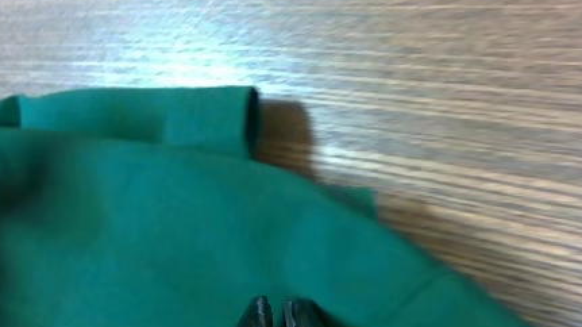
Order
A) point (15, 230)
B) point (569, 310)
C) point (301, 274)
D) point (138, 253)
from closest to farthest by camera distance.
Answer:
1. point (569, 310)
2. point (301, 274)
3. point (138, 253)
4. point (15, 230)

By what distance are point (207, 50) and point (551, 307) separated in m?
0.14

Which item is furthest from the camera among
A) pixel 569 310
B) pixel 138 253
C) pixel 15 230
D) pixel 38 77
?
pixel 38 77

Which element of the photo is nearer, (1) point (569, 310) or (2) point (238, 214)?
(1) point (569, 310)

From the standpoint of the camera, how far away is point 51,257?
175 millimetres

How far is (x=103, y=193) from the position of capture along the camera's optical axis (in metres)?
0.17

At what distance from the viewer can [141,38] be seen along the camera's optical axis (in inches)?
7.15

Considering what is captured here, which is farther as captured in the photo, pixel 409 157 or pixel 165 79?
pixel 165 79

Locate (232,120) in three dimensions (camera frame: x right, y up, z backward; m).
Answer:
(-0.020, 0.014, -0.149)

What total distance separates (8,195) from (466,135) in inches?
7.09

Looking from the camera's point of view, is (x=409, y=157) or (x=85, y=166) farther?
(x=85, y=166)

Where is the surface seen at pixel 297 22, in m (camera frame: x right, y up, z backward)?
(0.002, 0.049, -0.151)

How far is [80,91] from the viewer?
182mm

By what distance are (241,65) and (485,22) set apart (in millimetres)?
82

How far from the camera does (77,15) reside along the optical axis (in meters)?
0.20

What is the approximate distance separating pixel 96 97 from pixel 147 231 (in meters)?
0.06

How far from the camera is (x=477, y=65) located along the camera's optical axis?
125 millimetres

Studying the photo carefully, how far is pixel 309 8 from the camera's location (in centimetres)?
15.0

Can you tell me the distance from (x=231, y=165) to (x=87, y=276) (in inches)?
3.02

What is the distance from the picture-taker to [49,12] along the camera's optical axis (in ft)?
0.69

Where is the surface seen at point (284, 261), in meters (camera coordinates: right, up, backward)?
(-0.002, -0.030, -0.134)

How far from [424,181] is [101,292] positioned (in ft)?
0.41

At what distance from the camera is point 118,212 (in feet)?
0.54
